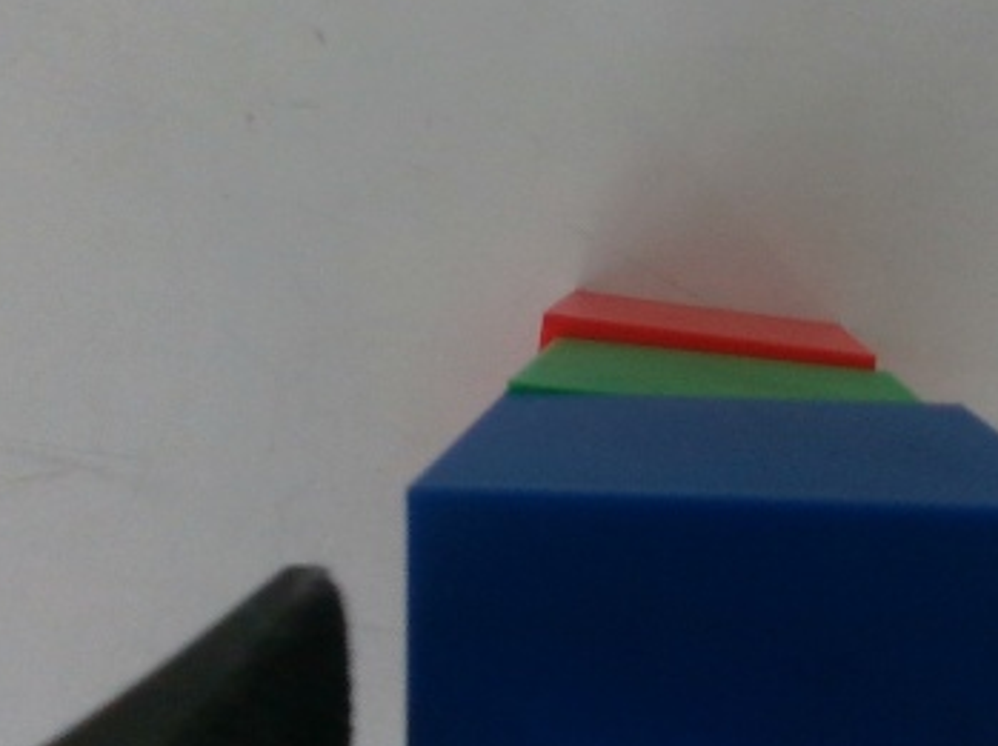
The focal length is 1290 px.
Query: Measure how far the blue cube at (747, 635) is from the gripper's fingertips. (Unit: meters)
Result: 0.021 m
